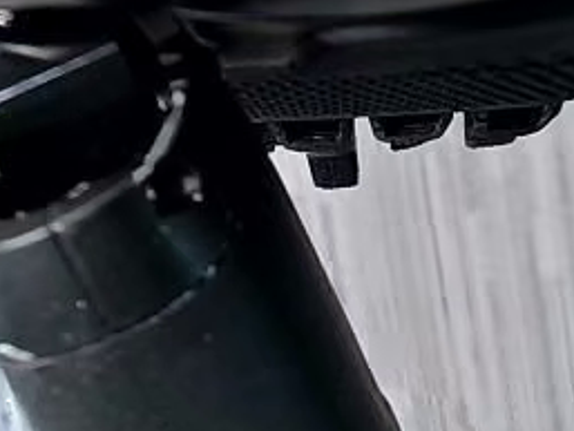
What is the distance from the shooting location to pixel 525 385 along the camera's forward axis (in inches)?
33.38

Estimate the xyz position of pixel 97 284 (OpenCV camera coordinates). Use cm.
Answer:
(-1.9, 0.7, 6.7)

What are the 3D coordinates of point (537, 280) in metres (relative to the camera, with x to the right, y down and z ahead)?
(0.310, 0.081, 0.817)

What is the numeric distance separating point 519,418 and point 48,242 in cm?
90.6

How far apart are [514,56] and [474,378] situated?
2.991 ft

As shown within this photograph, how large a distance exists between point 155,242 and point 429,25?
3.6 cm

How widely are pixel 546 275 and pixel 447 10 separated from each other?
80.4 centimetres

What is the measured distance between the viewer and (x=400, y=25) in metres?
0.071

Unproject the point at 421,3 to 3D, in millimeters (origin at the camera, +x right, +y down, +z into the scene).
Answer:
(13, -20, 66)

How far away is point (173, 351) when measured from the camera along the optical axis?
0.070 m

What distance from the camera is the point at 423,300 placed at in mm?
995

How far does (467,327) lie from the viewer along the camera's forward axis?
0.926 m

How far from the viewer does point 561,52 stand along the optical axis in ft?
0.257

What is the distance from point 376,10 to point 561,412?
85.6 centimetres

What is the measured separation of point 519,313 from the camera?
846 millimetres

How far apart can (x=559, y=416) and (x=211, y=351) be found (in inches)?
33.49

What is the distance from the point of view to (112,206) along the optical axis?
0.066 metres

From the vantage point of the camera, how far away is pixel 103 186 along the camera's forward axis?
6.6cm
